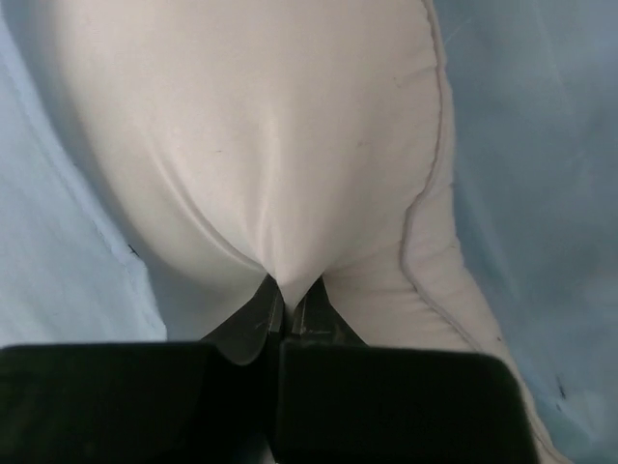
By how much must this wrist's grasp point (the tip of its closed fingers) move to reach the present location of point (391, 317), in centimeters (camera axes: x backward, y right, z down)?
(-0.2, 3.9, 1.6)

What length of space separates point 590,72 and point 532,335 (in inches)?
5.87

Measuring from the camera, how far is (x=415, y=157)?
149mm

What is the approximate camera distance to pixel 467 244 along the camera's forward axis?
0.751 ft

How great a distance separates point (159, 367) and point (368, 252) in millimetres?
121

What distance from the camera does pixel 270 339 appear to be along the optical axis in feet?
0.264

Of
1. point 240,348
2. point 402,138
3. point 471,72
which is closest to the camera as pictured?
point 240,348

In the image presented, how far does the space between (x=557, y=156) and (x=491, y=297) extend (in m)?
0.091

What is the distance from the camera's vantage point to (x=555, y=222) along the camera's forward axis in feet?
0.663

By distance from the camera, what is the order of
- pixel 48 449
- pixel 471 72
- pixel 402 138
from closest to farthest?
pixel 48 449 → pixel 402 138 → pixel 471 72

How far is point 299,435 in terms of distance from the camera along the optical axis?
3.0 centimetres

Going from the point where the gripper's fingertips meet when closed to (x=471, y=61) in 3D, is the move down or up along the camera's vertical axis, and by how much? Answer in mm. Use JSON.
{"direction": "up", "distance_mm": 106}

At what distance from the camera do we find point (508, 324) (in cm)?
23.6

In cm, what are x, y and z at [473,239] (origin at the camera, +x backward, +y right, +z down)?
(-22.6, 9.8, 0.2)

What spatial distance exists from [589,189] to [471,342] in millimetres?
104

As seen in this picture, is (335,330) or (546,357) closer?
(335,330)

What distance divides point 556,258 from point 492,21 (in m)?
0.129

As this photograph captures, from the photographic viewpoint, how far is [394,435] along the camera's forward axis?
29 mm

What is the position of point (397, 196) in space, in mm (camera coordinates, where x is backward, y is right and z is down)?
(-149, 35, -15)

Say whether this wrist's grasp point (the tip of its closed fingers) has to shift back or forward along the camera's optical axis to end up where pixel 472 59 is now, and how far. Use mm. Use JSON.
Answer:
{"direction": "forward", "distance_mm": 42}

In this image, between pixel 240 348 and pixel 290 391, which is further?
pixel 240 348

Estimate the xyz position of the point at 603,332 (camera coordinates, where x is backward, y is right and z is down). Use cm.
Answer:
(-21.2, 16.6, 5.4)

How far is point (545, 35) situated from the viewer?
17.5cm

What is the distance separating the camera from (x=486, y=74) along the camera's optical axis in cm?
19.2

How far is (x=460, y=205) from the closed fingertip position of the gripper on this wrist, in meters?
0.124

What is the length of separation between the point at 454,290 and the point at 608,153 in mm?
106

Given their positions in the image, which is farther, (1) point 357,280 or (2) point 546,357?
(2) point 546,357
